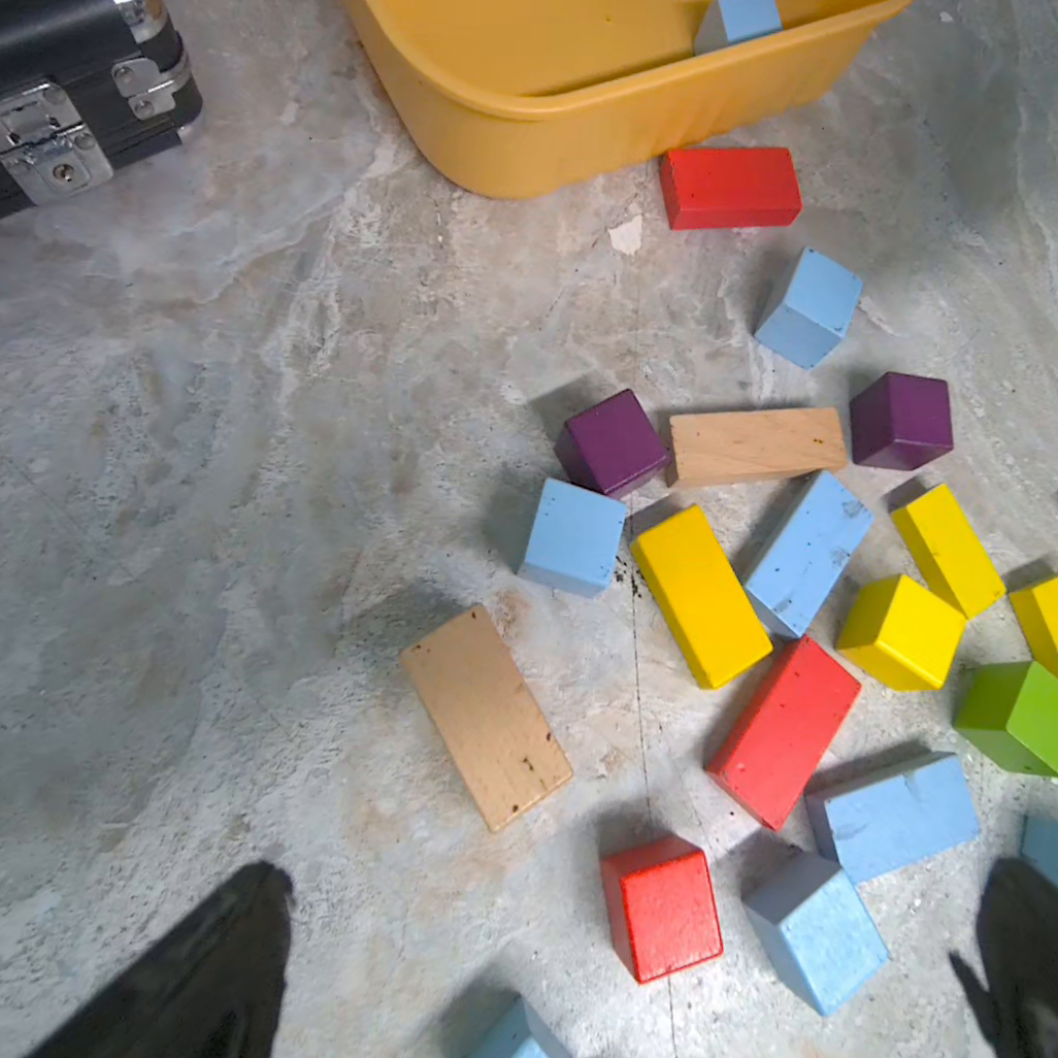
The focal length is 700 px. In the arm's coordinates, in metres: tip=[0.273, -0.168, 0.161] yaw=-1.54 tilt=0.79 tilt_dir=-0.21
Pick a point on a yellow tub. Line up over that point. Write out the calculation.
Yellow tub: at (621, 138)
Where the gripper would land: (538, 789)
Gap right in the picture ≈ 0.024 m
Gap up in the picture ≈ 0.220 m
Picture right, in the arm's axes = (cos(yaw), sin(yaw)) = (cos(-1.54), sin(-1.54)) = (0.031, -1.000)
Picture up, in the arm's axes = (-sin(yaw), cos(yaw)) = (1.000, 0.031)
Move = gap right × picture right + gap up × picture up = 0.024 × (0.031, -1.000) + 0.220 × (1.000, 0.031) = (0.221, -0.017) m
Target = tip + move = (0.273, -0.168) + (0.221, -0.017) = (0.494, -0.185) m
Distance to move = √(0.221² + (-0.017)²) = 0.222 m
Lined up before the move (within 0.02 m)? 0.222 ≥ 0.02, so no
